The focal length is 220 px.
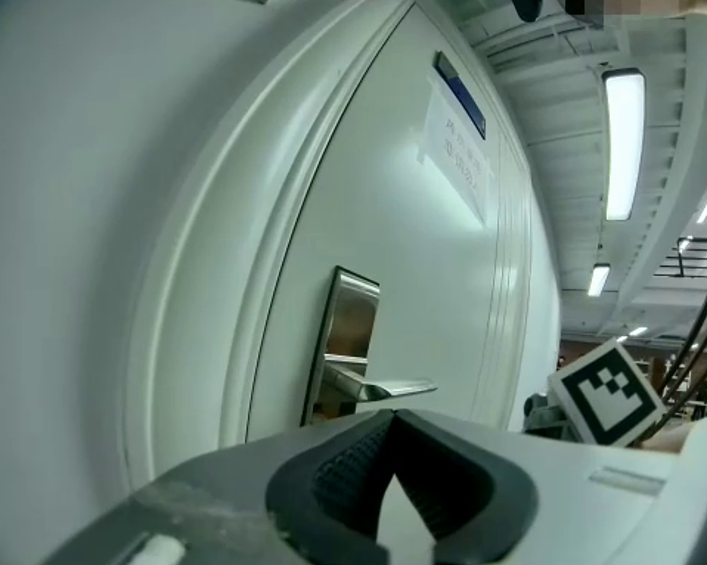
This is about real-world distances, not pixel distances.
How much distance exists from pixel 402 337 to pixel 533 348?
1.23 metres

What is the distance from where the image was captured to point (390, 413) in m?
0.09

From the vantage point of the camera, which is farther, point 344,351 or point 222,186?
point 344,351

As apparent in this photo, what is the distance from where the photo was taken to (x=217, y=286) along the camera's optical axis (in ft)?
0.55

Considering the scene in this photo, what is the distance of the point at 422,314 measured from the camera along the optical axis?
36.6 cm

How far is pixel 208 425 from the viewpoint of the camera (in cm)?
15.9

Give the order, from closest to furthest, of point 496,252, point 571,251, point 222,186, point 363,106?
1. point 222,186
2. point 363,106
3. point 496,252
4. point 571,251

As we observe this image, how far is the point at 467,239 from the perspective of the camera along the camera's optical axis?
1.526 ft

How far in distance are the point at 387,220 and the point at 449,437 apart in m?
0.29

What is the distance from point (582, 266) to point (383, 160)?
3072mm

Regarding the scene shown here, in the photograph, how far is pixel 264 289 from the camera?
20.5 centimetres

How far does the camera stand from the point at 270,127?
18.5cm

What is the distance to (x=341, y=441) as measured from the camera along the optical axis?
7.2 cm

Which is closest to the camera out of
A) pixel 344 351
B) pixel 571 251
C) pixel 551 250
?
pixel 344 351

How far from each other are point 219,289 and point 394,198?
264mm

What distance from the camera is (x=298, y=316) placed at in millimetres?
232

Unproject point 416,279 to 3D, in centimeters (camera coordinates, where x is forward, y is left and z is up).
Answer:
(35.4, -10.4, 0.5)

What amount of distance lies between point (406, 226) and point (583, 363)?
11.42 inches

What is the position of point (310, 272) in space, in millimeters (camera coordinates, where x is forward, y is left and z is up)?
(241, 46, 11)

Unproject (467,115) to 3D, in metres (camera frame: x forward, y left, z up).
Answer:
(0.497, -0.304, 0.478)

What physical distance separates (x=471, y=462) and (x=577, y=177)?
79.73 inches

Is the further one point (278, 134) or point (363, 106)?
point (363, 106)

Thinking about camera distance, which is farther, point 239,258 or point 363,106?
point 363,106
